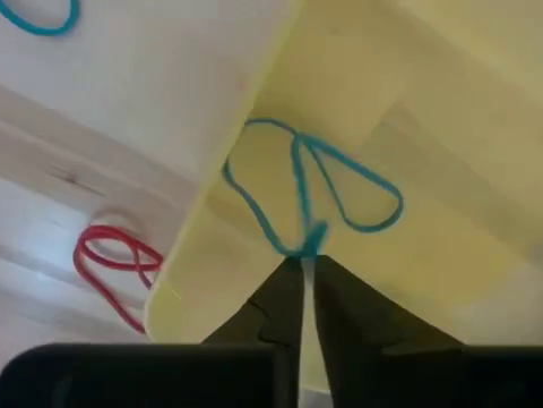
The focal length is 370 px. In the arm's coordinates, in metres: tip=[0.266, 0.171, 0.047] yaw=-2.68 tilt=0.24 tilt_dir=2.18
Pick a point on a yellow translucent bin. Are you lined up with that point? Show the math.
Yellow translucent bin: pixel (466, 92)
Where the gripper would land: (292, 172)
Error right in the image ≈ 0.068 m
Error up in the image ≈ 0.033 m
Image right, in the arm's axes = (cos(yaw), sin(yaw)) = (cos(-2.68), sin(-2.68)) = (-0.895, -0.445)
Image up, in the arm's axes = (-sin(yaw), cos(yaw)) = (0.445, -0.895)
Move = error right × image right + error up × image up = 0.068 × (-0.895, -0.445) + 0.033 × (0.445, -0.895) = (-0.046, -0.060) m
Target = tip + move = (0.266, 0.171) + (-0.046, -0.060) = (0.220, 0.111) m
Length of the move = √((-0.046)² + (-0.060)²) = 0.076 m
Lined up (within 0.02 m)? 0.076 ≥ 0.02, so no
